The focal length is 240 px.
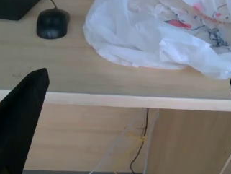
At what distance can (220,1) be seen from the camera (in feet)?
1.507

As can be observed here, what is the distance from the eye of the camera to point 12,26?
0.421 meters

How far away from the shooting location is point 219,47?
1.259ft

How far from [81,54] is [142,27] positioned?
10.6 centimetres

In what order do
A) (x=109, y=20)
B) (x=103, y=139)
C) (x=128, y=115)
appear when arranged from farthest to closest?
1. (x=103, y=139)
2. (x=128, y=115)
3. (x=109, y=20)

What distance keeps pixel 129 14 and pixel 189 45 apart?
0.109 meters

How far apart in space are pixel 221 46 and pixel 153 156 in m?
0.663

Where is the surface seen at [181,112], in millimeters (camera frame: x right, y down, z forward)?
(183, 70, 648)

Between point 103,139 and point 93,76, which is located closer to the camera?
point 93,76

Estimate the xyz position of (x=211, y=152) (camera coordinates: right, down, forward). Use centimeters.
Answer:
(19.3, 13.2, 46.8)

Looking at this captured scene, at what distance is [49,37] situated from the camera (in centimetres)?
39.0

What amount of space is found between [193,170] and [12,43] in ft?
1.554

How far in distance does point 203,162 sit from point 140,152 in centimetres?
58.2

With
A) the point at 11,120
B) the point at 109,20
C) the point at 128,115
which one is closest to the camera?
the point at 11,120

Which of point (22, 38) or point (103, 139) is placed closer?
point (22, 38)

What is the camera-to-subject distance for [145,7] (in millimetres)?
506

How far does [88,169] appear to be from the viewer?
120.2 centimetres

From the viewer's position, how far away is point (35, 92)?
0.367 feet

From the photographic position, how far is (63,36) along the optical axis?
0.401 metres

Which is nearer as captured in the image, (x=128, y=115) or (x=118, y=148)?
(x=128, y=115)

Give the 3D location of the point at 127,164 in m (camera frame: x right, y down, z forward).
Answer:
(0.059, 0.372, 1.131)

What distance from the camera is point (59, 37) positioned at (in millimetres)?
396

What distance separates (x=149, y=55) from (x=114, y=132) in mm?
738
